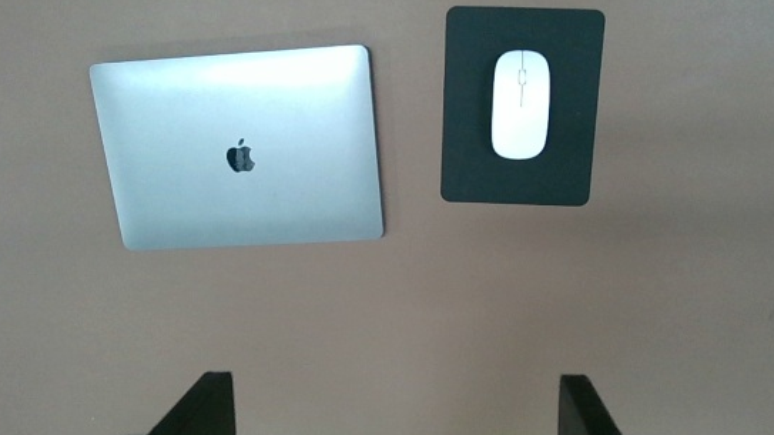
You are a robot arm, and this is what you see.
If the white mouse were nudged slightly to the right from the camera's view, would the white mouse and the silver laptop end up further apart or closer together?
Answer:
Further apart.
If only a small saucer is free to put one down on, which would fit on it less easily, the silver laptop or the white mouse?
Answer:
The silver laptop.
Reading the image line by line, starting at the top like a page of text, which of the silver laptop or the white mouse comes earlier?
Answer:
The white mouse.
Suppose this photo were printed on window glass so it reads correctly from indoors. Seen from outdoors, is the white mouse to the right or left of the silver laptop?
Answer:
Left.
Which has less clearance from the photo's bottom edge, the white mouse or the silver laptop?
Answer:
The silver laptop.
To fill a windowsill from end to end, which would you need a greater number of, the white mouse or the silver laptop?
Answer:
The white mouse.
